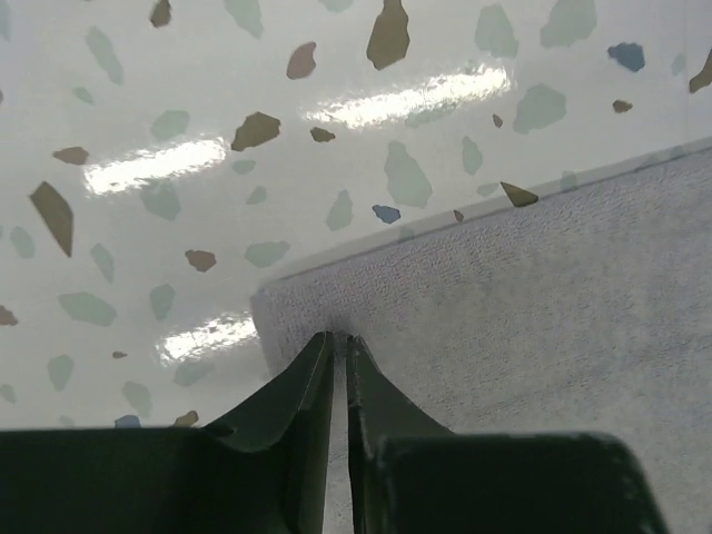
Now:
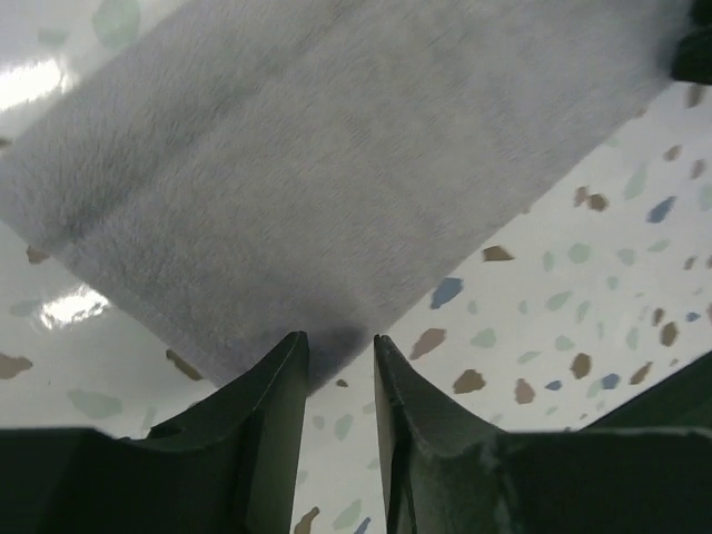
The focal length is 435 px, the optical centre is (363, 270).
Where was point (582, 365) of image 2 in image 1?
out of view
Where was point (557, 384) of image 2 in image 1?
out of view
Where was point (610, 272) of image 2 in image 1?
out of view
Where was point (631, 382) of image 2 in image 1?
out of view
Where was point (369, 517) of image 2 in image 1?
out of view
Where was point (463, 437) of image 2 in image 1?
on the gripper
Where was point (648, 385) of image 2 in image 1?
out of view
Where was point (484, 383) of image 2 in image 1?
out of view
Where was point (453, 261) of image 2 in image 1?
out of view
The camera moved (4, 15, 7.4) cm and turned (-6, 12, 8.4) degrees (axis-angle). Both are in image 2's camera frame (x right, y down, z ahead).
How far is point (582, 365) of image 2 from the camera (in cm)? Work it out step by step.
Same point in image 1: out of view, so can't triangulate
Estimated depth ≈ 25.3 cm
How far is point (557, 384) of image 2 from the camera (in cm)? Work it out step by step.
Same point in image 1: out of view, so can't triangulate
Estimated depth ≈ 25.1 cm
